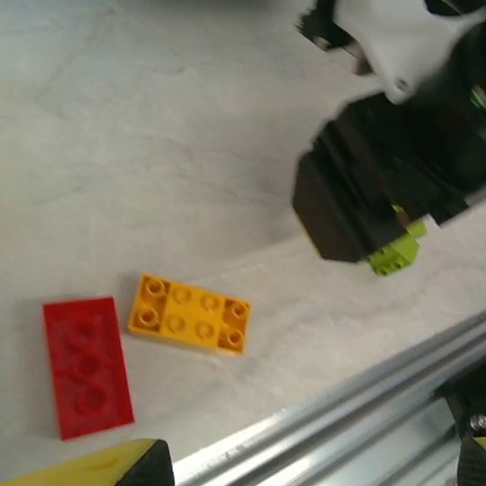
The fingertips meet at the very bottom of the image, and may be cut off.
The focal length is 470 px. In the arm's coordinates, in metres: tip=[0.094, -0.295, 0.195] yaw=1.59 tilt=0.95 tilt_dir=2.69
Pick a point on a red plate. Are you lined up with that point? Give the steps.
Red plate: at (87, 368)
Going straight down, the gripper lands at: (125, 465)
Gap right in the picture ~ -0.026 m
Gap up in the picture ~ 0.044 m
Picture right, in the arm's axes = (cos(yaw), sin(yaw)) = (cos(1.59), sin(1.59)) = (-0.019, 1.000)
Picture up, in the arm's axes = (-sin(yaw), cos(yaw)) = (-1.000, -0.019)
Move = gap right * picture right + gap up * picture up = -0.026 * (-0.019, 1.000) + 0.044 * (-1.000, -0.019) = (-0.044, -0.027) m
Goal = tip + move = (0.094, -0.295) + (-0.044, -0.027) = (0.050, -0.322) m
Distance to move = sqrt((-0.044)**2 + (-0.027)**2) = 0.052 m
Lined up (within 0.02 m)? 0.052 >= 0.02, so no
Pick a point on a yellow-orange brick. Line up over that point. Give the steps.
Yellow-orange brick: at (189, 312)
Going straight down, the gripper lands at: (125, 465)
Gap right in the picture ~ 0.019 m
Gap up in the picture ~ 0.078 m
Picture right, in the arm's axes = (cos(yaw), sin(yaw)) = (cos(1.59), sin(1.59)) = (-0.019, 1.000)
Picture up, in the arm's axes = (-sin(yaw), cos(yaw)) = (-1.000, -0.019)
Move = gap right * picture right + gap up * picture up = 0.019 * (-0.019, 1.000) + 0.078 * (-1.000, -0.019) = (-0.078, 0.018) m
Goal = tip + move = (0.094, -0.295) + (-0.078, 0.018) = (0.016, -0.277) m
Distance to move = sqrt((-0.078)**2 + 0.018**2) = 0.080 m
Lined up to begin with (within 0.02 m)? 0.080 >= 0.02, so no
